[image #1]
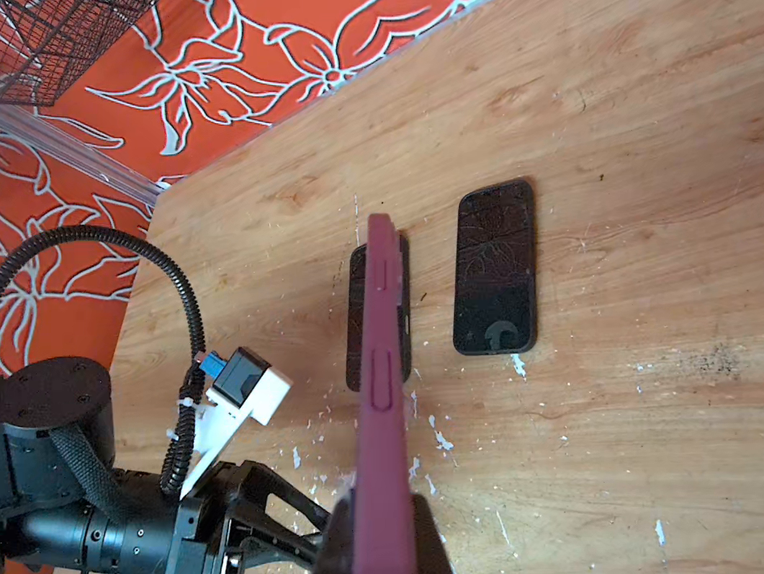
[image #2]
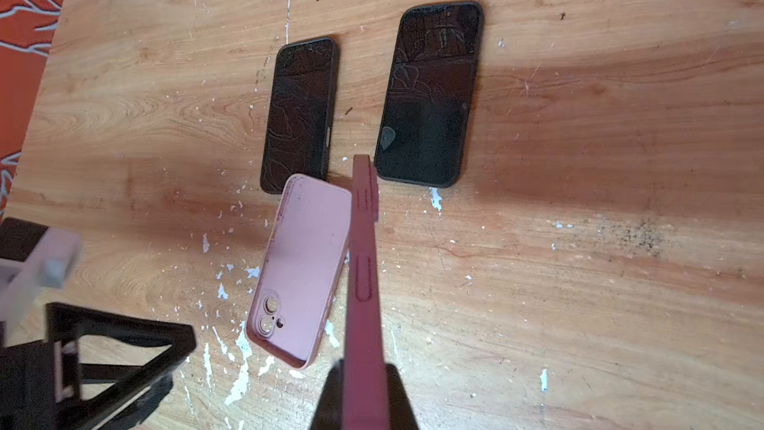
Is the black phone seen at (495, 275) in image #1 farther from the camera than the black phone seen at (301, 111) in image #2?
yes
